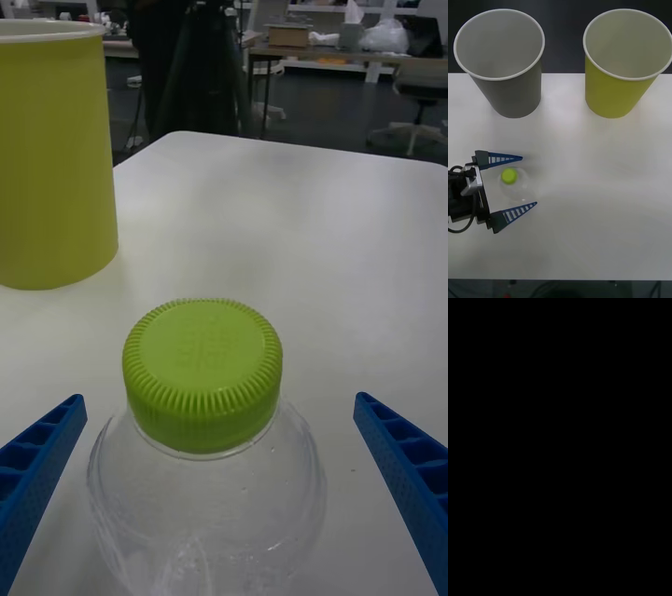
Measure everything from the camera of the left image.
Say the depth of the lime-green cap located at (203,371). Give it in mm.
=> It's about 65mm away.
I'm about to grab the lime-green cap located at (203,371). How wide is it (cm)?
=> I'd estimate 2.9cm.
